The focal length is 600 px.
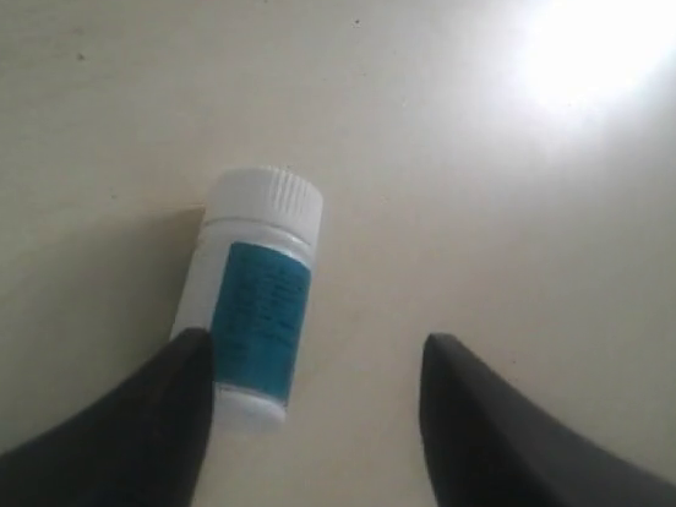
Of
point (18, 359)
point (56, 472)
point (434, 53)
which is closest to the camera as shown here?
point (56, 472)

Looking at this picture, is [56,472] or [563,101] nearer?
[56,472]

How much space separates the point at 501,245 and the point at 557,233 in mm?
47

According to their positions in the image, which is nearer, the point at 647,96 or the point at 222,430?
the point at 222,430

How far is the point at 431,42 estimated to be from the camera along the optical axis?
29.7 cm

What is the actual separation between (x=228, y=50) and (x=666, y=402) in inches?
11.09

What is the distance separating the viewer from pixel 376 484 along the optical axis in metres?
0.208

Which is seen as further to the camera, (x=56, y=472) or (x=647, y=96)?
(x=647, y=96)

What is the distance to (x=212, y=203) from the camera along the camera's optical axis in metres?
0.174

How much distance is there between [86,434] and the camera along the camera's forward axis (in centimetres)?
7.5

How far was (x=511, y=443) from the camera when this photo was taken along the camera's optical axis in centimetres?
7.7

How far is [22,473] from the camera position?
0.064 meters

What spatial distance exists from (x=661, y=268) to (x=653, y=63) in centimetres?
17.2

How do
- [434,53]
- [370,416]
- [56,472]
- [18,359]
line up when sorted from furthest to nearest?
[434,53], [370,416], [18,359], [56,472]

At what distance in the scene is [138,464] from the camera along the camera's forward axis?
7.4 centimetres

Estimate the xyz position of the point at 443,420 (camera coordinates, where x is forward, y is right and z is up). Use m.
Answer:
(0.104, 0.018, -0.028)

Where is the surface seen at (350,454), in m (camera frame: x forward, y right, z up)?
(0.205, 0.004, -0.068)

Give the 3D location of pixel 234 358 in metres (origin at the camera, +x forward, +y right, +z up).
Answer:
(0.154, -0.026, -0.027)

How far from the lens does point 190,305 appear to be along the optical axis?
160 millimetres

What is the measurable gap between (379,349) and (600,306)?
0.494 feet

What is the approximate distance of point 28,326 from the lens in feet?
0.522

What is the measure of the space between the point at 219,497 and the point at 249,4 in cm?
17.8

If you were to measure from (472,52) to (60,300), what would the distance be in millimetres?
240
